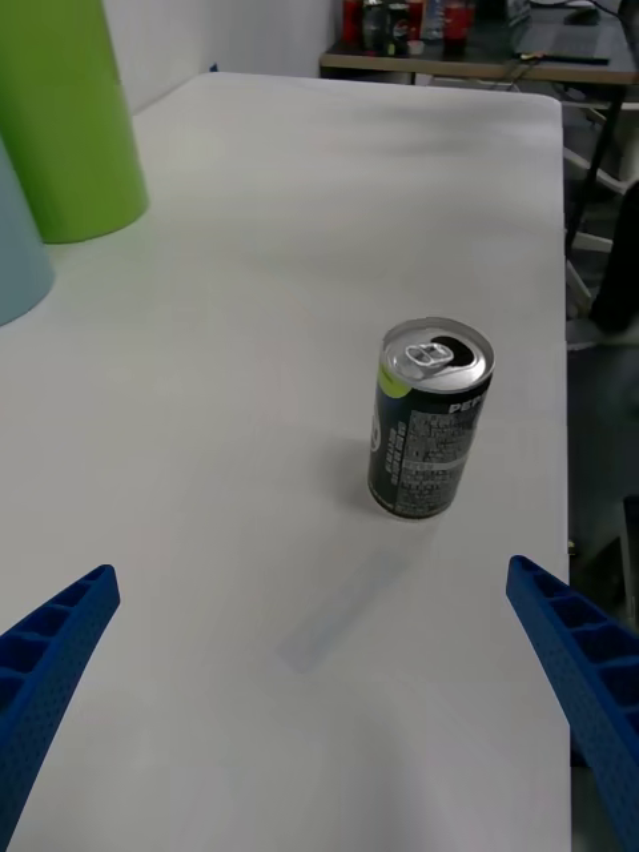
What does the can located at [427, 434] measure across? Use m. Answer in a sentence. To grasp the can located at [427, 434], the gripper must open about 0.049 meters.
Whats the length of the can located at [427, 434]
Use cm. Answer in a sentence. Along its longest axis, the can located at [427, 434] measures 11.0 centimeters.
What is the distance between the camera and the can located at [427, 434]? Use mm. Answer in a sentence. The camera sees the can located at [427, 434] at a depth of 242 millimeters.
